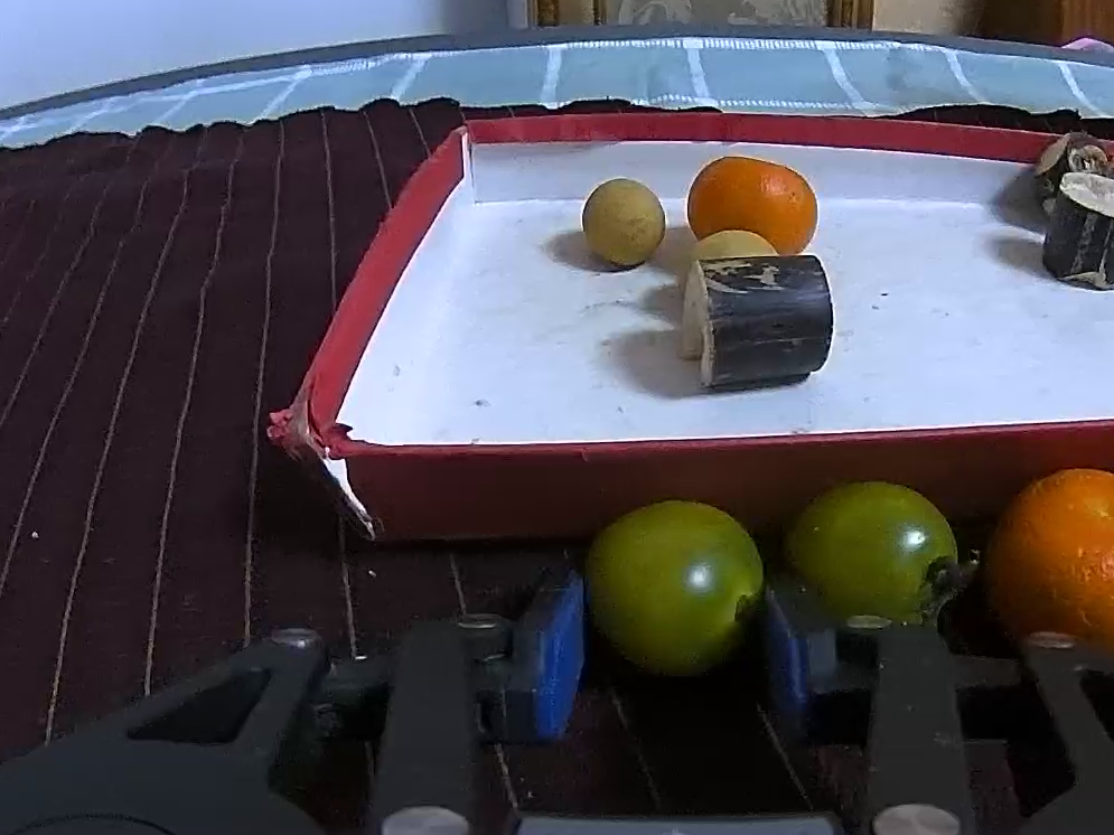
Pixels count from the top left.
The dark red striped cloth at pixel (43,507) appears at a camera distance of 18 cm.
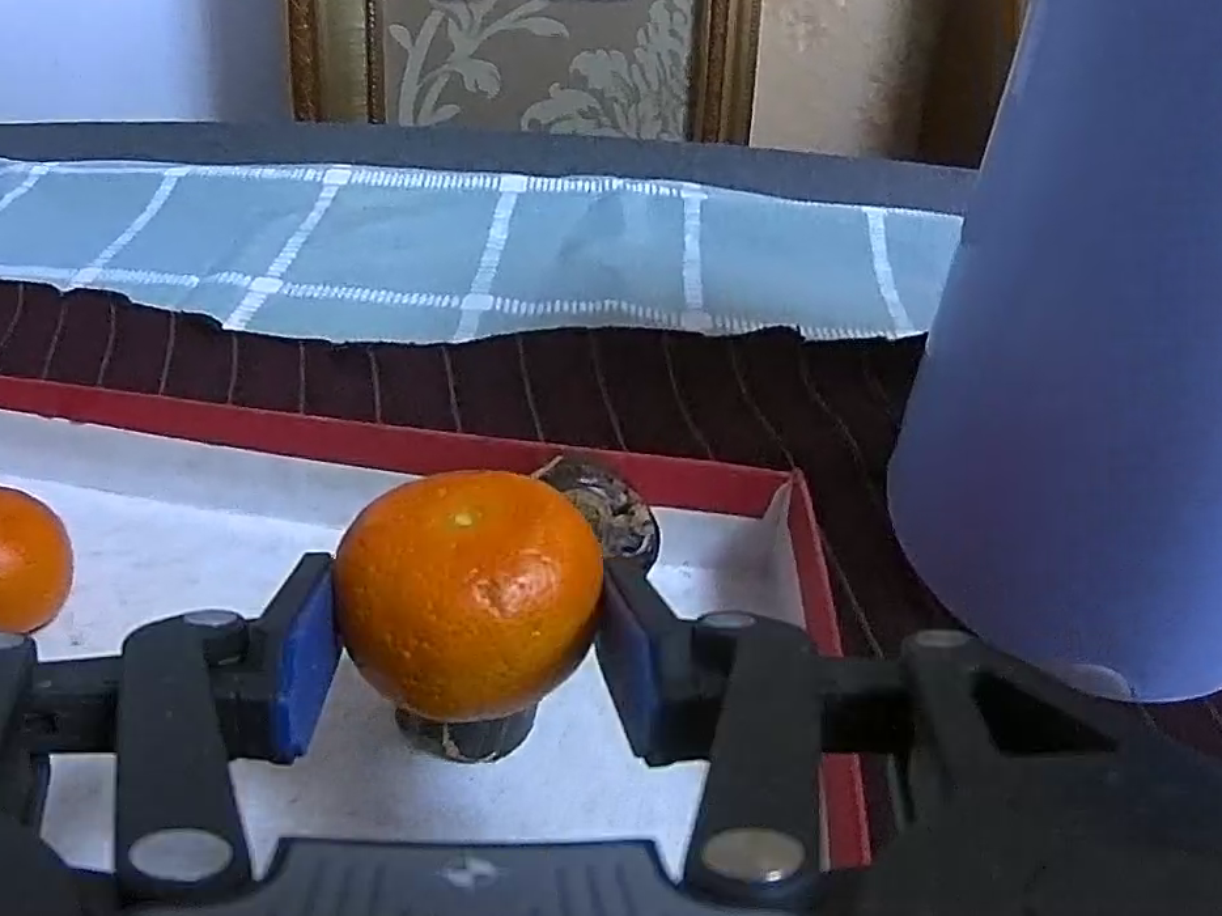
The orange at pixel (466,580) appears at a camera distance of 13 cm.
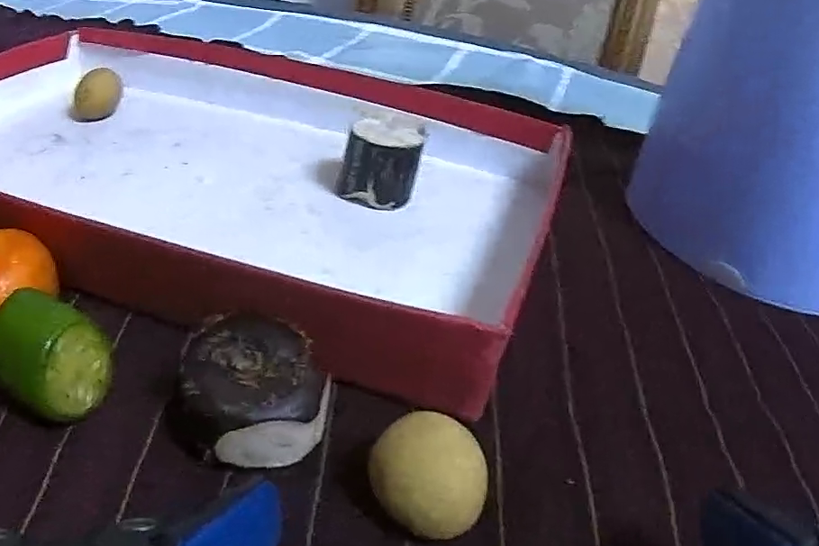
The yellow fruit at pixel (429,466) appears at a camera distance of 15 cm.
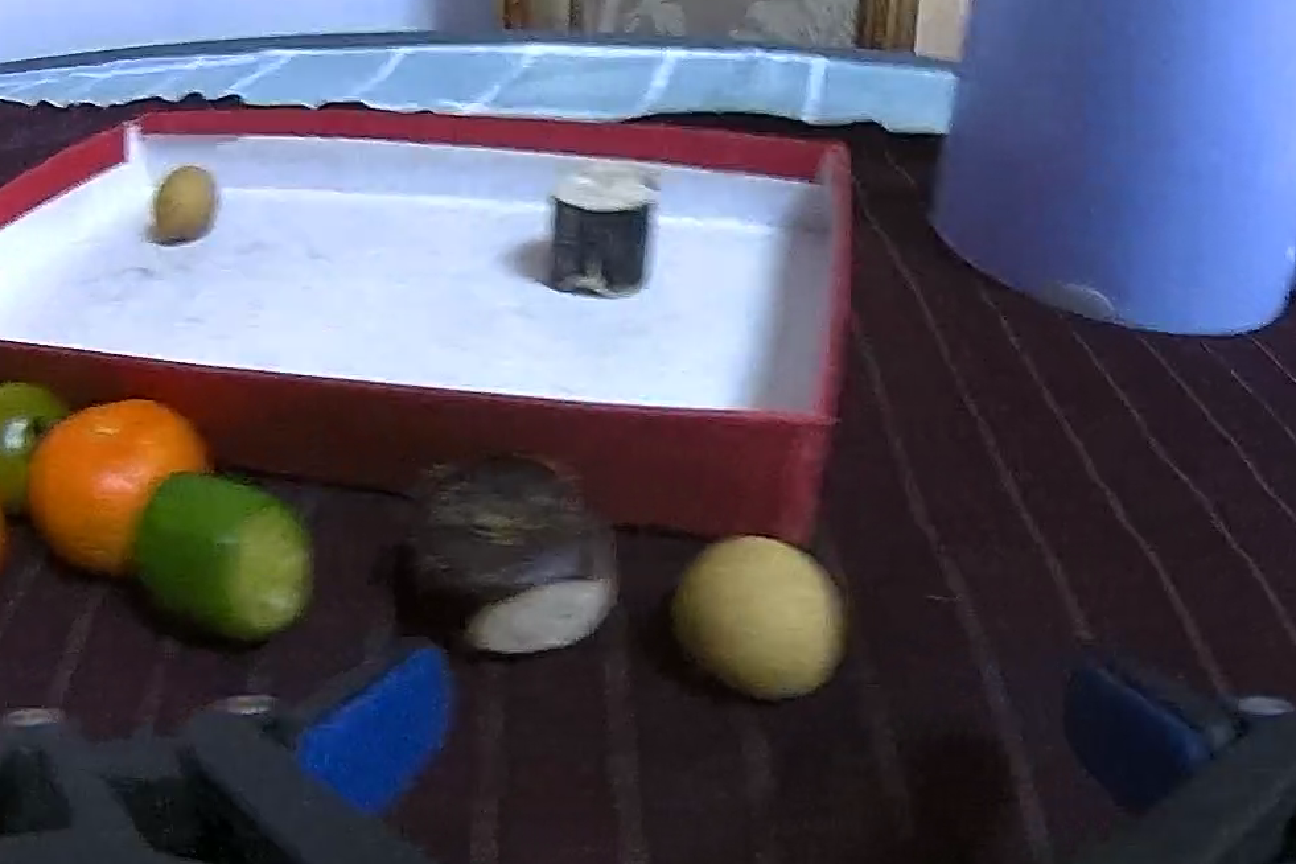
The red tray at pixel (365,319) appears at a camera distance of 29 cm.
